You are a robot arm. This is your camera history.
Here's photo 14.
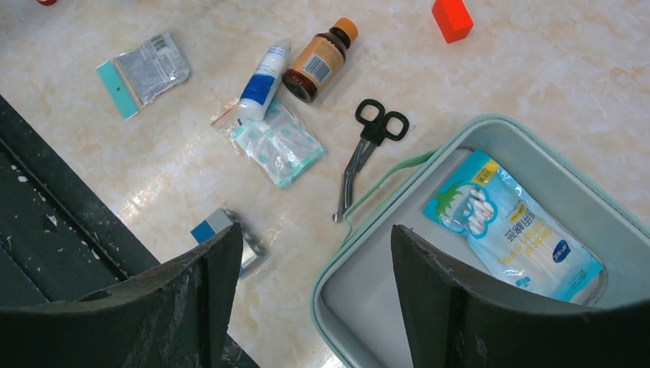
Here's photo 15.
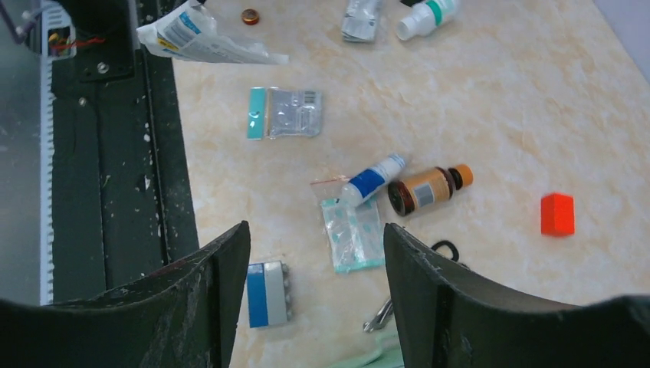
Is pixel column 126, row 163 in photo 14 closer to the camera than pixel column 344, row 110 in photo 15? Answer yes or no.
Yes.
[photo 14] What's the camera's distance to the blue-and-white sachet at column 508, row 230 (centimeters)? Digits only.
32.9
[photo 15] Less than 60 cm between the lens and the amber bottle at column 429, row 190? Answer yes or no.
Yes.
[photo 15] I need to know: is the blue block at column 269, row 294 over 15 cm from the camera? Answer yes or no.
Yes.
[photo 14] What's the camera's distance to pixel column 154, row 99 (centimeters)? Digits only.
39.1
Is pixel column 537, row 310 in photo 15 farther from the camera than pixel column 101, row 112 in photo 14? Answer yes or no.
No.
